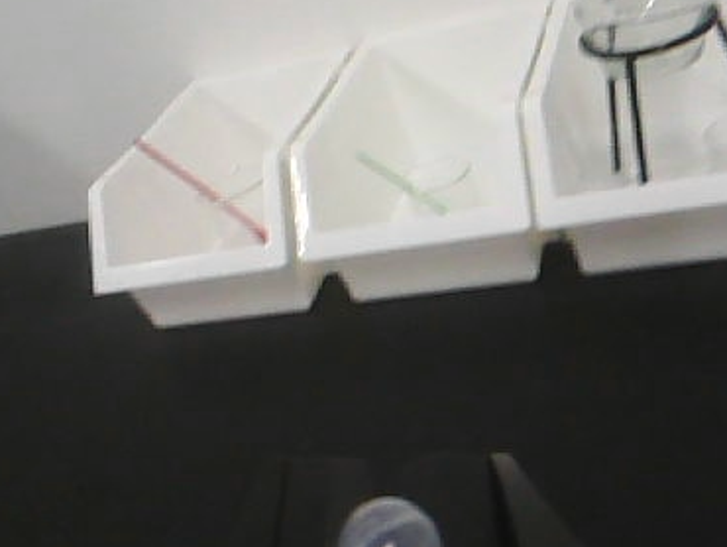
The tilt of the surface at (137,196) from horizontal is 79°.
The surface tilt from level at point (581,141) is 81°.
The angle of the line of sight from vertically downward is 61°.
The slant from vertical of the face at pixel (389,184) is 6°.
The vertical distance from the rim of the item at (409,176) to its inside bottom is 4 inches.
